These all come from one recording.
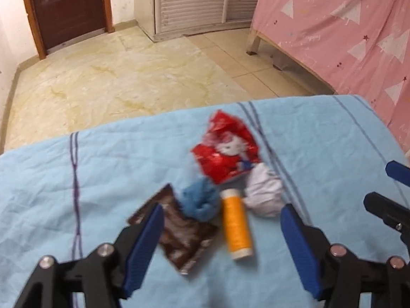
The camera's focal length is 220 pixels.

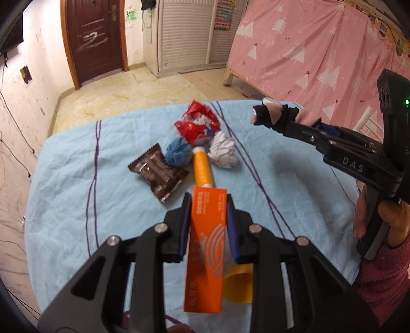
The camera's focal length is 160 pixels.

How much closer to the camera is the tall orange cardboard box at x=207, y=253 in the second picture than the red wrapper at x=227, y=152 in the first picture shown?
9.4cm

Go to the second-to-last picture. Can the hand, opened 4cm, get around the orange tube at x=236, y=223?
yes

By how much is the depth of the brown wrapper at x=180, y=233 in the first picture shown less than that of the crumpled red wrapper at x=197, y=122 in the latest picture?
3.9cm

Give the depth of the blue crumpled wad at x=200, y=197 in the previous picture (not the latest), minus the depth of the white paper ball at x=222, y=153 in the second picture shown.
-2.6cm

